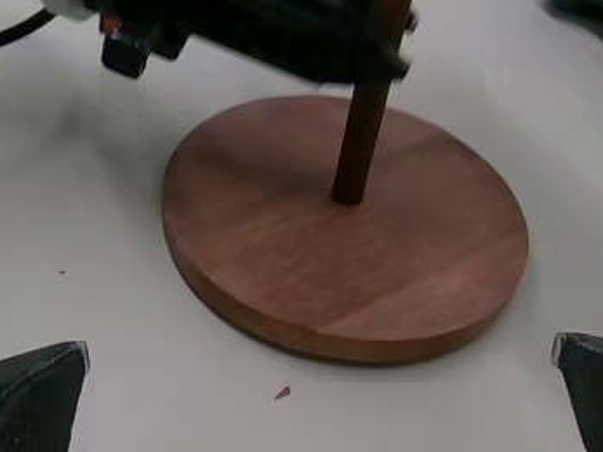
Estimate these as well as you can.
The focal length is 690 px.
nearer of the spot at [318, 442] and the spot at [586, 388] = the spot at [586, 388]
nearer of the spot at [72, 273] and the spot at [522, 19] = the spot at [72, 273]
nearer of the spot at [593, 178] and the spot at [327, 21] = the spot at [327, 21]
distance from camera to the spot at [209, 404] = 8.0 inches
